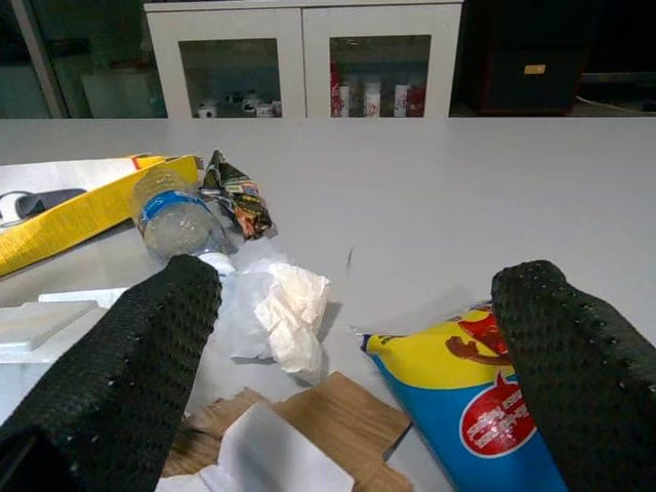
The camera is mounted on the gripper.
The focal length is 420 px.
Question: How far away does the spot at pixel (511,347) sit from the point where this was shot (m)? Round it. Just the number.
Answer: 0.10

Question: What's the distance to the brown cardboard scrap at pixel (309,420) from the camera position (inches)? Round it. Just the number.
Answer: 7

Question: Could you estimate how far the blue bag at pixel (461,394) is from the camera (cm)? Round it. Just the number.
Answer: 15

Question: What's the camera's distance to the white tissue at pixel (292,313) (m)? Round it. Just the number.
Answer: 0.20

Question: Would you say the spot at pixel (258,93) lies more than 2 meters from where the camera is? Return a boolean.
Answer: False

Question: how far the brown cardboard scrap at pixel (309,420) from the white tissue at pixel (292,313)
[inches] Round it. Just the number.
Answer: 2

